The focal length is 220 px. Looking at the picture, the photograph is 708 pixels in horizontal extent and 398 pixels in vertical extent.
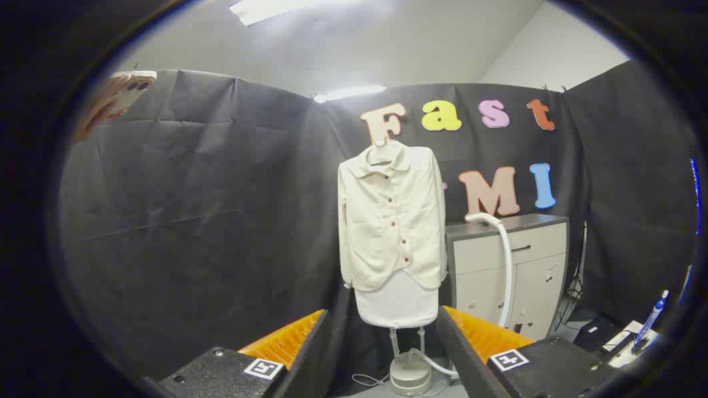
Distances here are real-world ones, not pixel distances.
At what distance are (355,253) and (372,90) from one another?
1103 millimetres

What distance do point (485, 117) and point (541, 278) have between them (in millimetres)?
1023

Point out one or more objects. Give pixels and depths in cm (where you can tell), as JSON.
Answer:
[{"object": "thin white cable", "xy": [366, 379]}, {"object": "cream button-front shirt", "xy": [391, 218], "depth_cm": 79.9}, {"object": "white steamer hose", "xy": [509, 264], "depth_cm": 58.3}]

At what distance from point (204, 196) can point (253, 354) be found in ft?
2.30

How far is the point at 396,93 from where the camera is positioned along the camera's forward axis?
1.17m

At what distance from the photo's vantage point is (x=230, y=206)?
2.242ft

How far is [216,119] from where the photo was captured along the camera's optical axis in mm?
662

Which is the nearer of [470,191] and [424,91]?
[470,191]

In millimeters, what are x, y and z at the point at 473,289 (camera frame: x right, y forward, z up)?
(433, 654, -377)

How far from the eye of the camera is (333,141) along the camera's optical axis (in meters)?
1.20

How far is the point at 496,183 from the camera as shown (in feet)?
3.29

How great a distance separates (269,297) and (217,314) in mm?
235

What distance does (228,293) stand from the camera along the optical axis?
1.921 ft

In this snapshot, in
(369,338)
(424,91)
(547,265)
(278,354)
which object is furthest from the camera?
(424,91)

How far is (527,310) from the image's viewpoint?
1.893 ft

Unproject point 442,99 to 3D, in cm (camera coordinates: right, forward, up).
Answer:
(48.9, 110.1, 69.4)

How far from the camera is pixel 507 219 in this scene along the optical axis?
85.4 centimetres

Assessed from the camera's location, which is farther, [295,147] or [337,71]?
[337,71]
